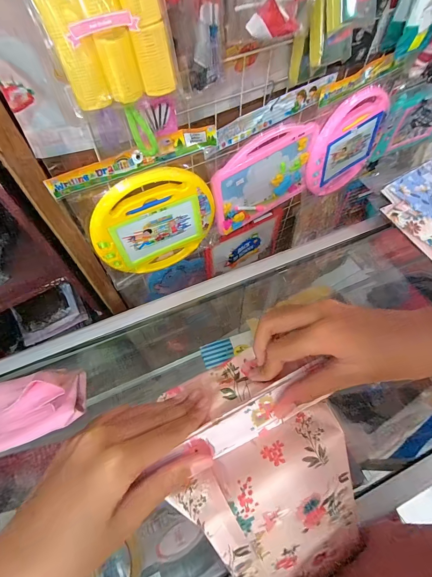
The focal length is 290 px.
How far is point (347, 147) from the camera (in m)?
0.793
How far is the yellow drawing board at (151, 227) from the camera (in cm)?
67.9
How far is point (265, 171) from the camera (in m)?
0.729
